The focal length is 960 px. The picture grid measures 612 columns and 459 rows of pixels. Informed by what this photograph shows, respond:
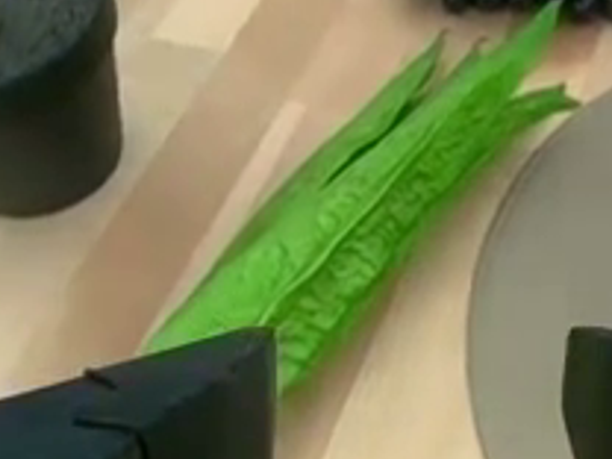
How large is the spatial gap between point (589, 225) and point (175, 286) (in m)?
0.211

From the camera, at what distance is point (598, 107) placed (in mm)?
535

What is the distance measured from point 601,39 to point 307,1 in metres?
0.191

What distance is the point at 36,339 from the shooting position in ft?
1.496

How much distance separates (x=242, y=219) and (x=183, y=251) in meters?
0.036

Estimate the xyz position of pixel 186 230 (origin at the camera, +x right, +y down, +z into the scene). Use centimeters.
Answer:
(-6.1, 0.1, 49.8)

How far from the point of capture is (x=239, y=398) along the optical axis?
3.59 inches

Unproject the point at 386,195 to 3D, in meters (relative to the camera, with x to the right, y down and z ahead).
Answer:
(0.036, -0.015, 0.418)

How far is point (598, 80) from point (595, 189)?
0.303 ft

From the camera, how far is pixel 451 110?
43.7cm

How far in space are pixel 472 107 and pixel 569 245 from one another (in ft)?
0.294

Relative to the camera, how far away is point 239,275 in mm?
397

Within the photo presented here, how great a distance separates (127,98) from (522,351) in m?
0.282

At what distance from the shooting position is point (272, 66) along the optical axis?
58.6 centimetres

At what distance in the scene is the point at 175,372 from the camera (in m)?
0.084

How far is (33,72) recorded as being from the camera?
16.47 inches

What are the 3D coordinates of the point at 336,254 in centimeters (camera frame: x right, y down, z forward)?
(1.3, 1.0, 40.3)

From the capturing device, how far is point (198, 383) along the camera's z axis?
0.258 feet
